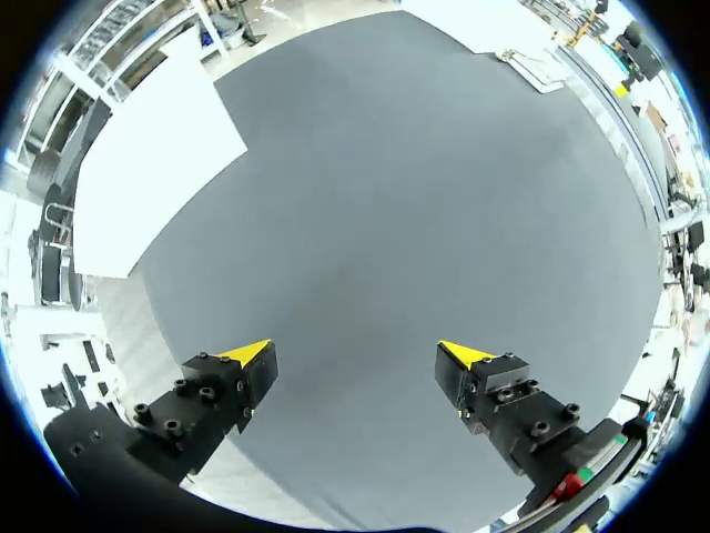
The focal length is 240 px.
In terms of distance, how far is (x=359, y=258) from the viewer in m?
0.299

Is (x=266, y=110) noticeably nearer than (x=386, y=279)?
No

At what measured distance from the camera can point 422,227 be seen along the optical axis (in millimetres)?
300

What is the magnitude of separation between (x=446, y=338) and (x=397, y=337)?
66 millimetres

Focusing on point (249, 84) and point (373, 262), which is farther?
point (249, 84)

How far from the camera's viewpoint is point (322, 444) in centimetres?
27.2

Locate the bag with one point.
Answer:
(533, 69)

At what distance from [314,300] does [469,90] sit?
1.569 feet

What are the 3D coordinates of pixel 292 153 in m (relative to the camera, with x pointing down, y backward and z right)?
(-0.169, -0.320, -0.094)

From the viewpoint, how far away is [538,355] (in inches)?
10.56

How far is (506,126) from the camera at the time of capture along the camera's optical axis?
31.3cm

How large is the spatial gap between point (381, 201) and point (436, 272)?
0.119m

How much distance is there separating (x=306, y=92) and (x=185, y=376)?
446mm

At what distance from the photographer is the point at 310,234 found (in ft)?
1.002

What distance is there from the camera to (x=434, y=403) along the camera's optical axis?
0.272m

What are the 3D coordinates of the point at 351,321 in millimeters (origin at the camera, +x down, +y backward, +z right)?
(71, -291, -4)

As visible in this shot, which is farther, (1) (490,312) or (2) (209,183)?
(2) (209,183)

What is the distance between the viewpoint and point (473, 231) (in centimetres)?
29.6
